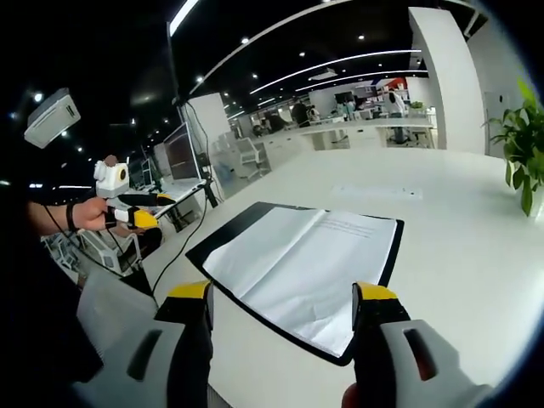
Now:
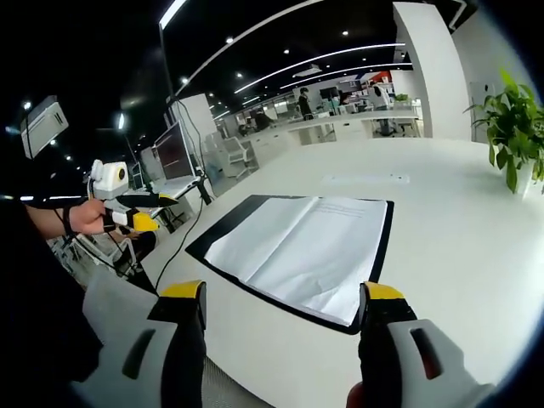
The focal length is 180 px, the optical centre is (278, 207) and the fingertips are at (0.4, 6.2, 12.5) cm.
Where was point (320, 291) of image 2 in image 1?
[314, 319]
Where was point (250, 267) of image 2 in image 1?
[247, 281]
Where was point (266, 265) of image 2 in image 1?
[264, 281]
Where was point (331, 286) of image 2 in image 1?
[326, 313]
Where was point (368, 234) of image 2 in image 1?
[374, 255]
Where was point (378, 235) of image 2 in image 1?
[384, 256]
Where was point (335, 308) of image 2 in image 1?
[327, 338]
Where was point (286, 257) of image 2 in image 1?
[286, 274]
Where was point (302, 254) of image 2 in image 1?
[301, 273]
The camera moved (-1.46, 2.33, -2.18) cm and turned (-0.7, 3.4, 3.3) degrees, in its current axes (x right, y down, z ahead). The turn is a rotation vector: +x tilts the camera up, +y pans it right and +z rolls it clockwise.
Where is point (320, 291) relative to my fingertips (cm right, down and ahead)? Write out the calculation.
Match in image 1: (314, 319)
Lens distortion: too large to triangulate
Depth by eye ~ 22.9 cm
Right of the camera ~ 5.9 cm
Down from the camera ~ 11.9 cm
From the fingertips = (right, down, depth) - fingertips = (5.9, 11.9, 22.9) - (0.4, 6.2, 12.5) = (5.5, 5.7, 10.4) cm
Between the fingers? no
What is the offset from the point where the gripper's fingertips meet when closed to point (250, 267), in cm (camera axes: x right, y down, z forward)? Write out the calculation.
Match in image 1: (247, 281)
Lens distortion: too large to triangulate
Depth by eye ~ 32.9 cm
Right of the camera ~ -5.5 cm
Down from the camera ~ 11.4 cm
From the fingertips = (right, down, depth) - fingertips = (-5.5, 11.4, 32.9) - (0.4, 6.2, 12.5) = (-5.9, 5.2, 20.4) cm
Between the fingers? no
